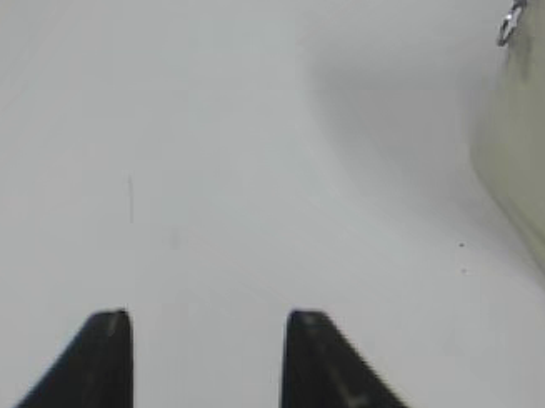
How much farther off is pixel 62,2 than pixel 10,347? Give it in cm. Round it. approximately 20 cm
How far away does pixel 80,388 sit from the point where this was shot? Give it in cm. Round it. approximately 9 cm
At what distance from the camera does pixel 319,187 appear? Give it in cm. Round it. approximately 50 cm
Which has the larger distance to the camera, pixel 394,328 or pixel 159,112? pixel 159,112
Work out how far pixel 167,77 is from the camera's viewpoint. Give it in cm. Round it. approximately 55 cm
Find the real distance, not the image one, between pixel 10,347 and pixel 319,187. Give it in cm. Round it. approximately 20 cm
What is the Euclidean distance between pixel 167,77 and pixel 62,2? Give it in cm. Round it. approximately 12 cm
